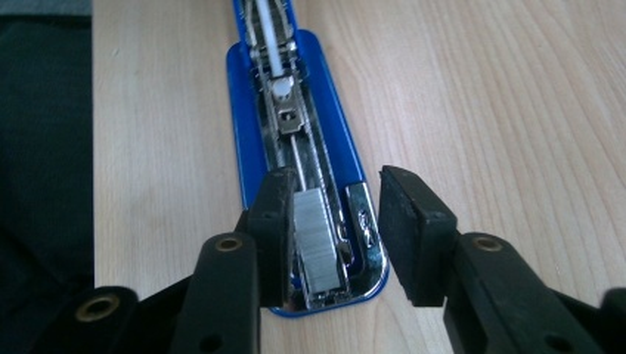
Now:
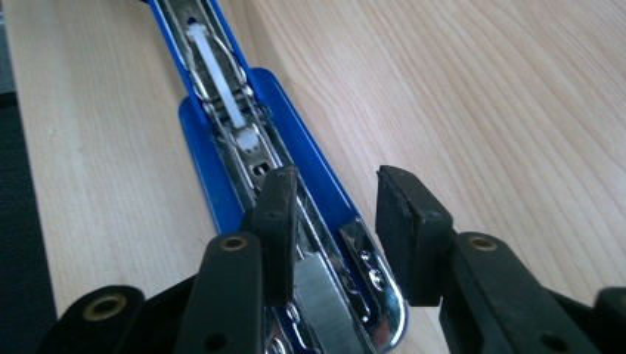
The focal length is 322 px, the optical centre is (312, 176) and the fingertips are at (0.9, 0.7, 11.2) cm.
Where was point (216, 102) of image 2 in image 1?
[262, 51]
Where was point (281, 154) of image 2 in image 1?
[308, 108]
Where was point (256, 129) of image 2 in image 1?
[292, 81]
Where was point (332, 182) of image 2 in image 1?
[349, 147]
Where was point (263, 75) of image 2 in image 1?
[308, 38]
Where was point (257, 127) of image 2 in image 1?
[293, 80]
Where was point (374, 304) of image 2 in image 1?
[360, 256]
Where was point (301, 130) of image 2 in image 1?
[332, 95]
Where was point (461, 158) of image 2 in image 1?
[474, 153]
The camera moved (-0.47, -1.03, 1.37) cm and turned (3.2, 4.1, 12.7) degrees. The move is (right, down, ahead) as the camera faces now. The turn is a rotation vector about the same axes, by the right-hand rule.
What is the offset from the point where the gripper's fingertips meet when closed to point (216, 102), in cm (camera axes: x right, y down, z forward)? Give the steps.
Match in image 1: (262, 51)
Lens distortion: small
Corrected for the turn = (262, 51) rotated by (-3.2, -4.1, -12.7) degrees = (215, 86)
Parallax in y = 86 - 102 = -16 px
Pixels from centre = 86 - 176 = -90 px
Depth = (focal length * move down - pixels from centre * move ahead) / parallax = (322 * (-1.03) - (-90) * 1.37) / (-16) = (-331.66 - (-123.3)) / (-16) = -208.36 / (-16) = 13.0 cm
Right of the camera = (x - centre x) * depth / focal length = (216 - 312) * 13.0 / 322 = -3.9 cm
Down from the camera = (y - centre y) * depth / focal length = (102 - 176) * 13.0 / 322 = -3.0 cm
Offset = (right, down, depth) - fingertips = (-3.9, -3.0, 13.0) - (0.9, 0.7, 11.2) = (-4.8, -3.7, 1.8) cm
If I closed now, would that point be between the fingertips? no
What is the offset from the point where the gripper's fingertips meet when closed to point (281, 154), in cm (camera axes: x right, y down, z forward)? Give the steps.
Match in image 1: (308, 108)
Lens distortion: small
Corrected for the turn = (308, 108) rotated by (-3.2, -4.1, -12.7) degrees = (272, 131)
Parallax in y = 131 - 154 = -23 px
Pixels from centre = 131 - 176 = -45 px
Depth = (focal length * move down - pixels from centre * move ahead) / parallax = (322 * (-1.03) - (-45) * 1.37) / (-23) = (-331.66 - (-61.65)) / (-23) = -270.01 / (-23) = 11.7 cm
Right of the camera = (x - centre x) * depth / focal length = (281 - 312) * 11.7 / 322 = -1.1 cm
Down from the camera = (y - centre y) * depth / focal length = (154 - 176) * 11.7 / 322 = -0.8 cm
Offset = (right, down, depth) - fingertips = (-1.1, -0.8, 11.7) - (0.9, 0.7, 11.2) = (-2.0, -1.5, 0.5) cm
If I closed now, would that point be between the fingertips? maybe
